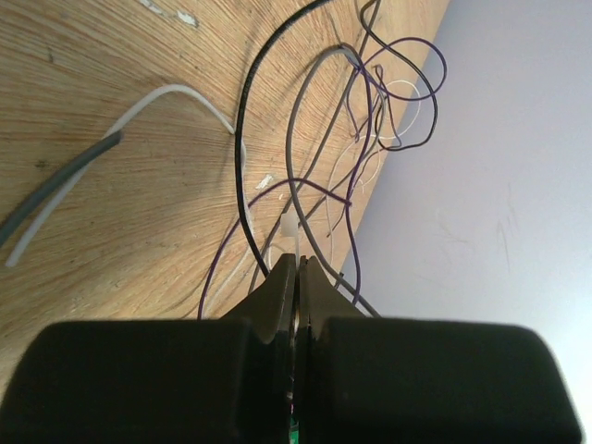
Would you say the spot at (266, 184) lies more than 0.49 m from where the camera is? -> No
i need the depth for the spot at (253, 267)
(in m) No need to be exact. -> 0.25
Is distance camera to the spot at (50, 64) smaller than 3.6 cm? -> No
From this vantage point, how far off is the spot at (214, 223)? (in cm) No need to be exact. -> 17
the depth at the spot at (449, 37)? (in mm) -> 650
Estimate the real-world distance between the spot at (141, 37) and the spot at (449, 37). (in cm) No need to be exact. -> 71
